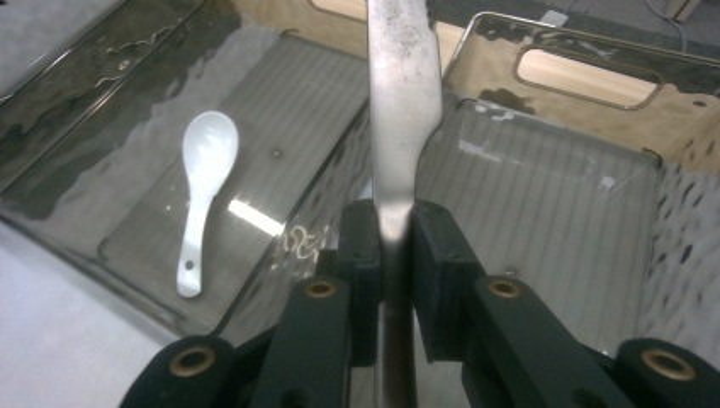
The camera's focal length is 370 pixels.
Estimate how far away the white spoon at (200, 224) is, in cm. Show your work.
Real span ≈ 13.3 cm
Edge pixels: (191, 297), (214, 113)
Span in pixels = √((214 - 191)² + (297 - 113)²) = 185 px
Depth = focal length × real span / span in pixels = 370 × 13.3 / 185 = 26.6 cm
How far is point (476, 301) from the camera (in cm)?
6.9
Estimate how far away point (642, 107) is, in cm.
23.9
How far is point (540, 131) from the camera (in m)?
0.28
